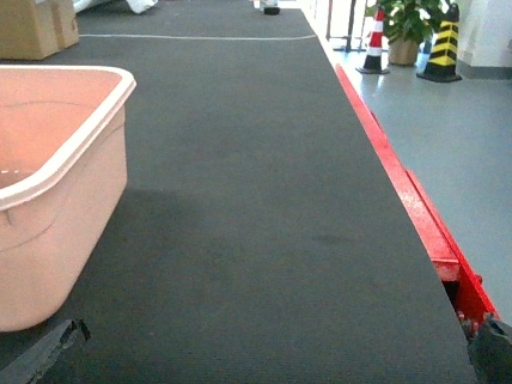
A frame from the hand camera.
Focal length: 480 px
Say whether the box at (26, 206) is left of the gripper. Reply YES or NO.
YES.
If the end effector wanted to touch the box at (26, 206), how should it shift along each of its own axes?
Left 15.5 cm, down 8.4 cm, forward 21.3 cm.
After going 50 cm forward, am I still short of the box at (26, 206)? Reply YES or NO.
NO.
